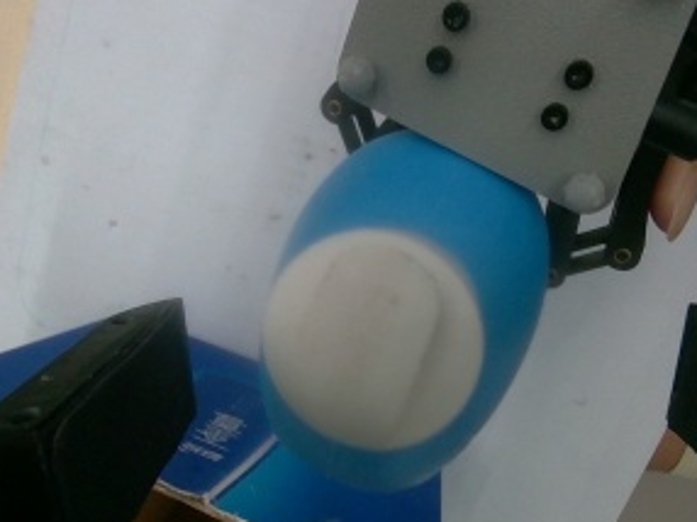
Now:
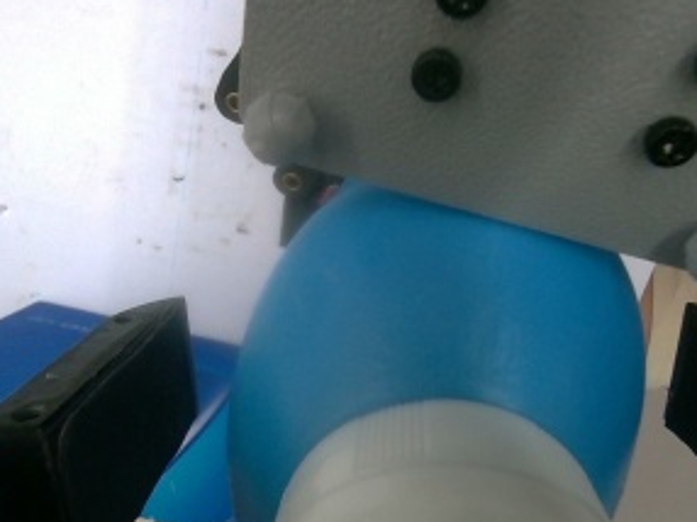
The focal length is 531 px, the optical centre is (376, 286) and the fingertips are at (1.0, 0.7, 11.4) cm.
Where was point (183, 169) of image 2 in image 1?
[281, 209]
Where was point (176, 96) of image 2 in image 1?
[288, 146]
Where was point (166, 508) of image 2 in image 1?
[248, 506]
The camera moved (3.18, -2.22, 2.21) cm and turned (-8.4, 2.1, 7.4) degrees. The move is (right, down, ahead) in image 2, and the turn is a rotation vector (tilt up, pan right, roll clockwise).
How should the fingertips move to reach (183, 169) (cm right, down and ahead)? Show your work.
In image 1: (281, 209)
Lens distortion: small
Without the rotation = (281, 209) rotated by (8.4, -2.1, -7.4) degrees = (243, 141)
Parallax in x = 243 - 183 = 60 px
Pixels from centre = 243 - 376 = -133 px
Depth = (focal length * move right - pixels from centre * move ahead) / parallax = (531 * 3.18 - (-133) * 2.21) / 60 = (1688.58 - (-293.93)) / 60 = 1982.51 / 60 = 33.0 cm
Right of the camera = (x - centre x) * depth / focal length = (183 - 376) * 33.0 / 531 = -12.0 cm
Down from the camera = (y - centre y) * depth / focal length = (169 - 286) * 33.0 / 531 = -7.3 cm
Offset = (right, down, depth) - fingertips = (-12.0, -7.3, 33.0) - (1.0, 0.7, 11.4) = (-13.0, -8.0, 21.6) cm
If I closed now, would that point be between the fingertips? no
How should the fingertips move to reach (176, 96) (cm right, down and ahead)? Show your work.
In image 1: (288, 146)
Lens distortion: small
Without the rotation = (288, 146) rotated by (8.4, -2.1, -7.4) degrees = (239, 72)
Parallax in x = 239 - 176 = 63 px
Pixels from centre = 239 - 376 = -137 px
Depth = (focal length * move right - pixels from centre * move ahead) / parallax = (531 * 3.18 - (-137) * 2.21) / 63 = (1688.58 - (-302.77)) / 63 = 1991.35 / 63 = 31.6 cm
Right of the camera = (x - centre x) * depth / focal length = (176 - 376) * 31.6 / 531 = -11.9 cm
Down from the camera = (y - centre y) * depth / focal length = (96 - 286) * 31.6 / 531 = -11.3 cm
Offset = (right, down, depth) - fingertips = (-11.9, -11.3, 31.6) - (1.0, 0.7, 11.4) = (-12.9, -12.0, 20.2) cm
If I closed now, would that point be between the fingertips? no
